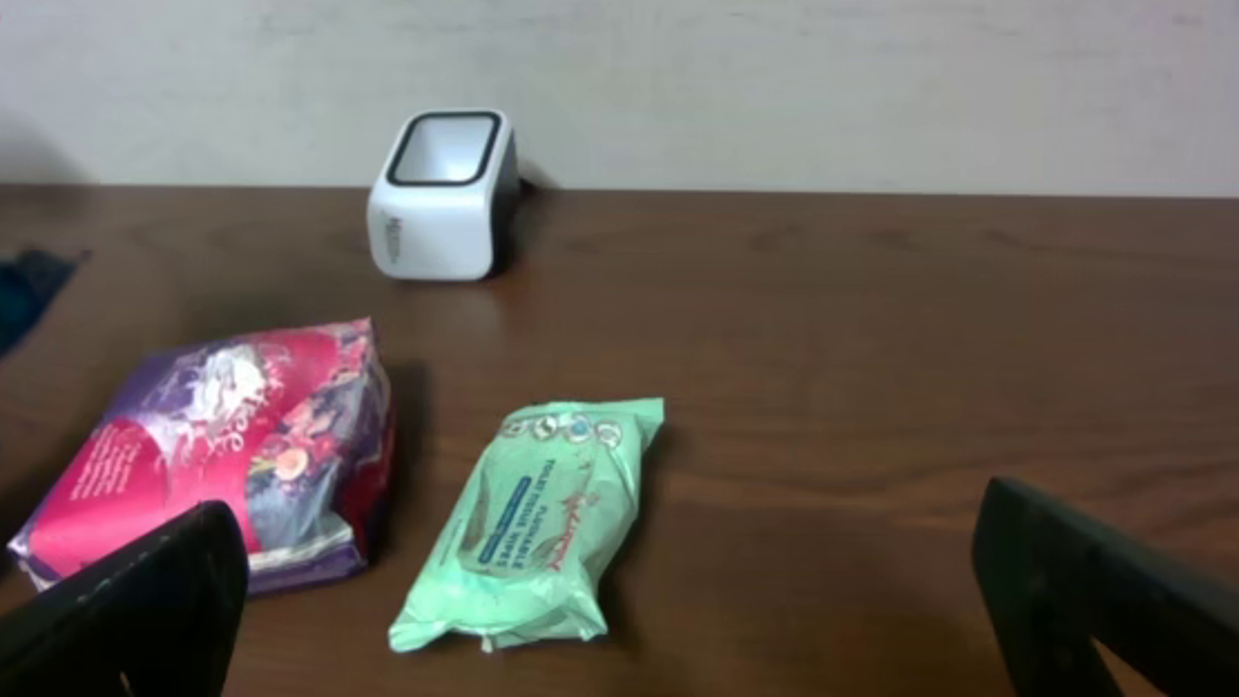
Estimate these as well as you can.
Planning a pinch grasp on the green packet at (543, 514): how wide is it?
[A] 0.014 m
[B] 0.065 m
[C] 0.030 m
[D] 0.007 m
[B]

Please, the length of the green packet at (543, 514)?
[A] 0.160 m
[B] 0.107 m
[B]

